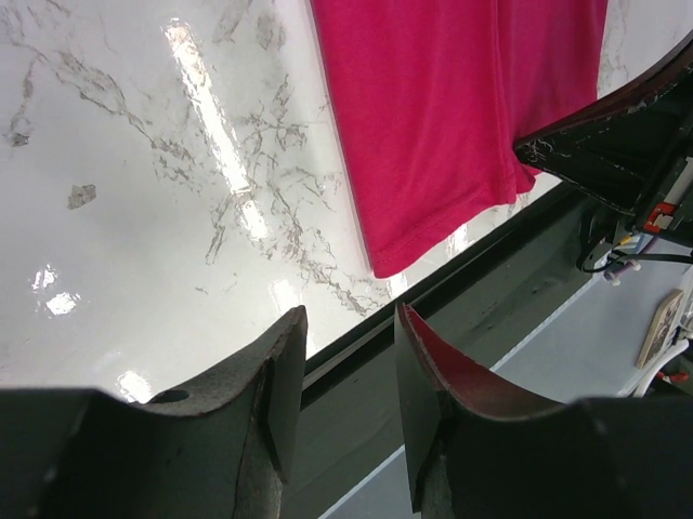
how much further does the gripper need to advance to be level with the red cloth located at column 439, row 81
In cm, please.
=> About 13.1 cm.
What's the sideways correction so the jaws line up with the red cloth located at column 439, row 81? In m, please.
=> 0.047 m to the right, approximately.
